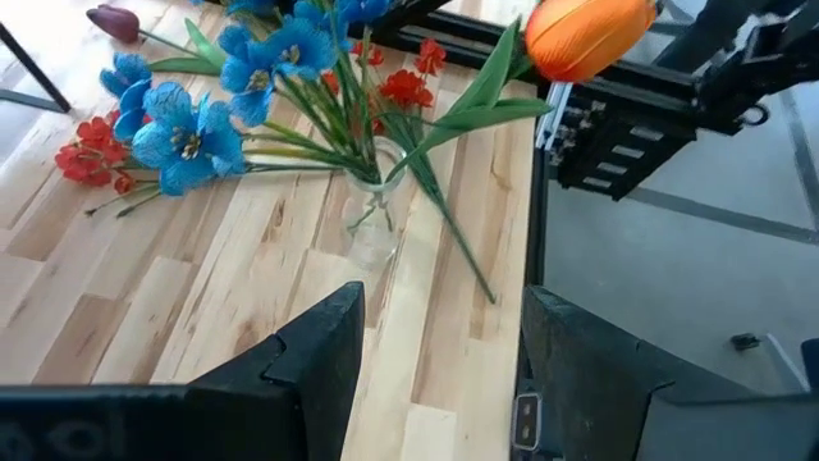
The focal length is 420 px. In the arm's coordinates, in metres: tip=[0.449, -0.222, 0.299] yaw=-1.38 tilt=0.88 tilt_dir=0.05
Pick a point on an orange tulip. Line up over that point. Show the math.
Orange tulip: pixel (586, 32)
Where the gripper would land: (368, 417)
Gap right in the picture: about 0.054 m
Gap up in the picture: about 0.106 m
Picture right, in the arm's axes = (cos(yaw), sin(yaw)) = (cos(-1.38), sin(-1.38)) = (0.190, -0.982)
Picture up, in the arm's axes = (-sin(yaw), cos(yaw)) = (0.982, 0.190)
Move = gap right * picture right + gap up * picture up = 0.054 * (0.190, -0.982) + 0.106 * (0.982, 0.190) = (0.114, -0.033) m
Goal = tip + move = (0.449, -0.222) + (0.114, -0.033) = (0.563, -0.255) m
Distance to move = sqrt(0.114^2 + (-0.033)^2) = 0.119 m
Lined up to begin with (within 0.02 m)? 0.119 >= 0.02, so no
